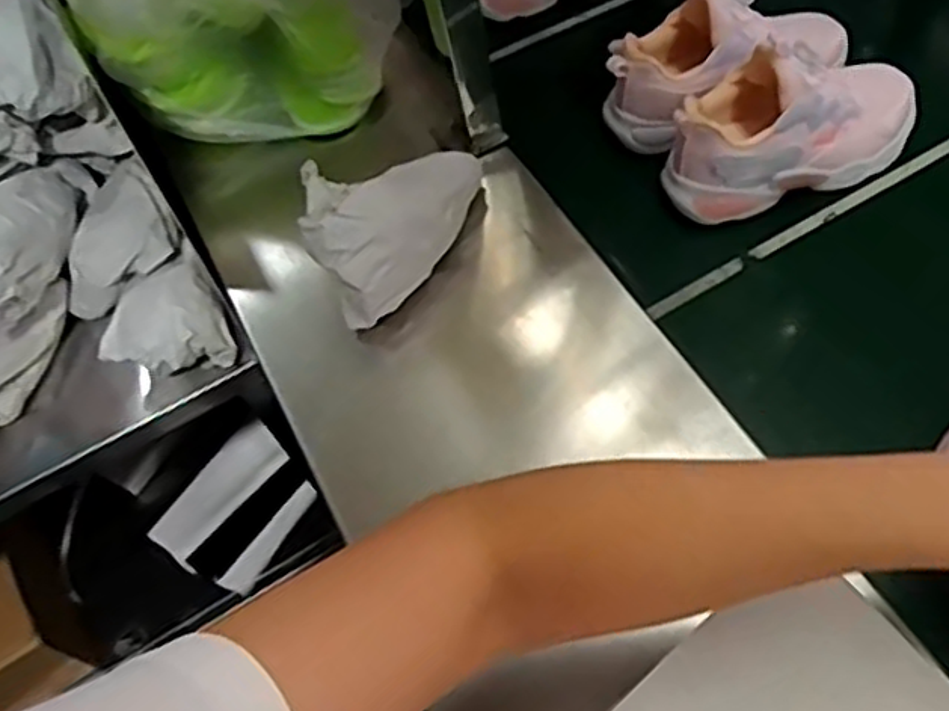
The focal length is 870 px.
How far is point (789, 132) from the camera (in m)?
0.618
